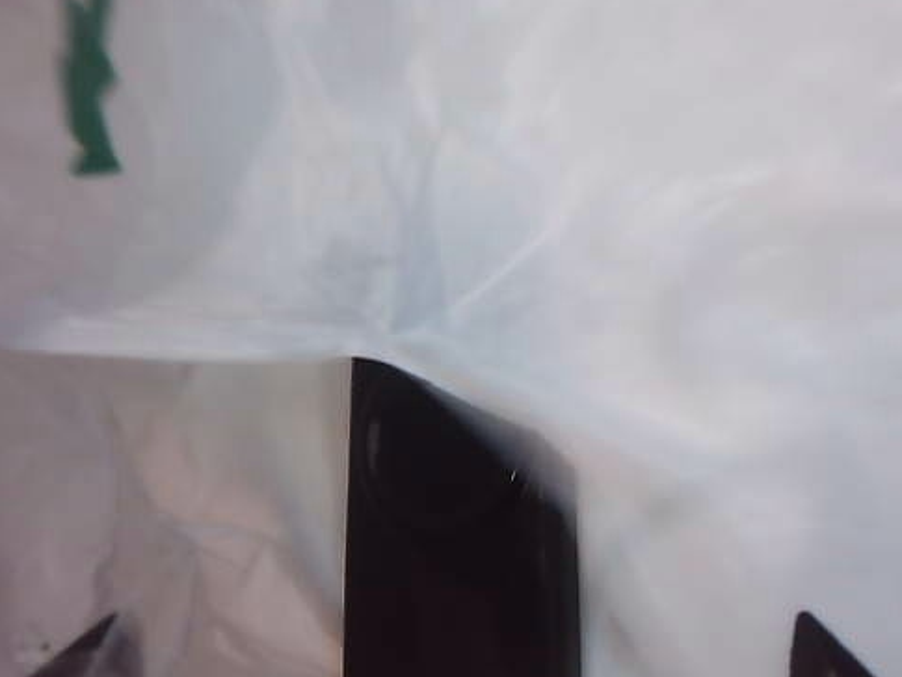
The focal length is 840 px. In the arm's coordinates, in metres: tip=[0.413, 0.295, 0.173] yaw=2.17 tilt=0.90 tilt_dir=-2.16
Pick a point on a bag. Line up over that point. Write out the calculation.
Bag: pixel (679, 192)
Where the gripper would land: (740, 581)
Offset right in the image: about -0.011 m
Offset up in the image: about 0.103 m
Image right, in the arm's axes = (cos(yaw), sin(yaw)) = (cos(2.17), sin(2.17)) = (-0.564, 0.826)
Image up, in the arm's axes = (-sin(yaw), cos(yaw)) = (-0.826, -0.564)
Move = offset right * image right + offset up * image up = -0.011 * (-0.564, 0.826) + 0.103 * (-0.826, -0.564) = (-0.079, -0.067) m
Target = tip + move = (0.413, 0.295) + (-0.079, -0.067) = (0.334, 0.228) m
Distance to move = sqrt((-0.079)^2 + (-0.067)^2) = 0.104 m
Lined up before the move (within 0.02 m)? 0.104 >= 0.02, so no
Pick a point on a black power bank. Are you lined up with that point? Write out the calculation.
Black power bank: pixel (460, 558)
Where the gripper would land: (740, 581)
Offset right in the image: about -0.074 m
Offset up in the image: about 0.003 m
Image right, in the arm's axes = (cos(yaw), sin(yaw)) = (cos(2.17), sin(2.17)) = (-0.564, 0.826)
Image up, in the arm's axes = (-sin(yaw), cos(yaw)) = (-0.826, -0.564)
Move = offset right * image right + offset up * image up = -0.074 * (-0.564, 0.826) + 0.003 * (-0.826, -0.564) = (0.039, -0.063) m
Target = tip + move = (0.413, 0.295) + (0.039, -0.063) = (0.452, 0.232) m
Distance to move = sqrt(0.039^2 + (-0.063)^2) = 0.074 m
Lined up (within 0.02 m)? 0.074 >= 0.02, so no
